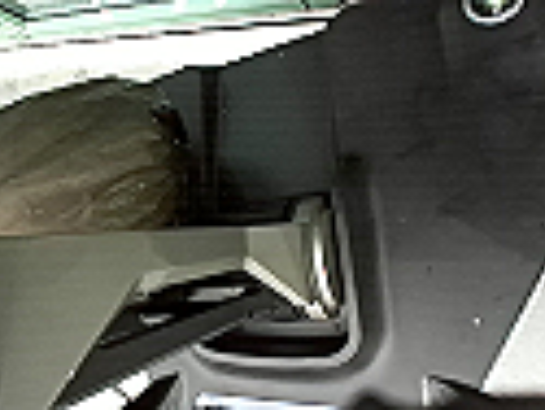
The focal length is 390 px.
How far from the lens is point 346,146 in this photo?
1.417 ft

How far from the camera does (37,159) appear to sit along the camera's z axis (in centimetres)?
34.5

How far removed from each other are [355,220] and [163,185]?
0.652ft

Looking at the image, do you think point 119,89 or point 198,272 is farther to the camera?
point 119,89

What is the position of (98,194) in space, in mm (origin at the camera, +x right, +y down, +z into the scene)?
(-160, -10, 355)

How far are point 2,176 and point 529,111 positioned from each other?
1.571 ft

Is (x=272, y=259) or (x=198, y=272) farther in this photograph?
(x=272, y=259)

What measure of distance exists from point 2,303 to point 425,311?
1.144 ft

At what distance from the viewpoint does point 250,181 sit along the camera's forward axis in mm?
494

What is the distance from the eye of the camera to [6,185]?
33.5 cm

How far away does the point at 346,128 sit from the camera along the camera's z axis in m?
0.435

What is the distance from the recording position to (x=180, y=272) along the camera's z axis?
8.62 inches

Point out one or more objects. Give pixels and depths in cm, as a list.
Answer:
- dark plate (468, 198): 38.2 cm

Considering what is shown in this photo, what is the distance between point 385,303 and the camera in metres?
0.390

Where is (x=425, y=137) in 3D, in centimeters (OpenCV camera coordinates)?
(15.4, -6.8, 40.4)

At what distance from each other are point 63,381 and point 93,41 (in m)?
1.132

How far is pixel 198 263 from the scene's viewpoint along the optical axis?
0.234 metres

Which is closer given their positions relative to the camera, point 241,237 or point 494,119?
point 241,237
